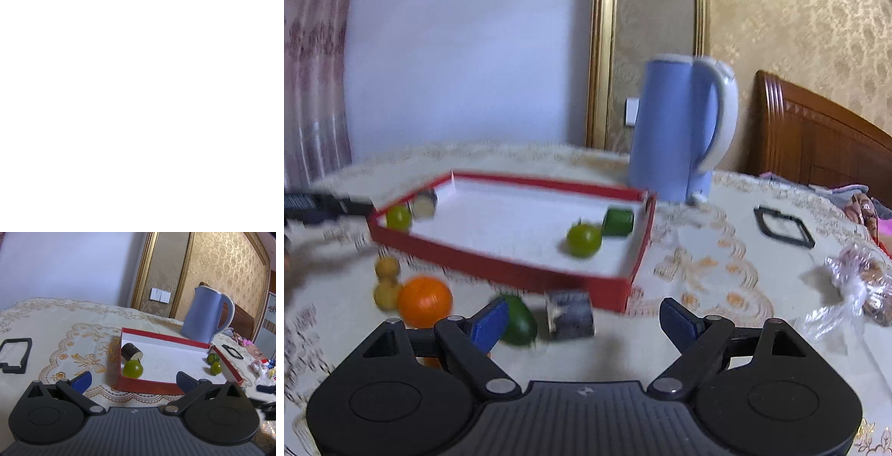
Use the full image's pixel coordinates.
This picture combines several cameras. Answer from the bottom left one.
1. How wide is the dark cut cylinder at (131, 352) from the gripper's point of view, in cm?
4.5 centimetres wide.
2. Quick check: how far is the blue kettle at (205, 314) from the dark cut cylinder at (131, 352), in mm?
Roughly 361 millimetres in a straight line.
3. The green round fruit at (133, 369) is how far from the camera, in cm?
Roughly 20.8 centimetres.
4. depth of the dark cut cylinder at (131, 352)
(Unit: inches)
Roughly 9.8 inches.
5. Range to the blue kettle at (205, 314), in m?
Somewhere near 0.439 metres.
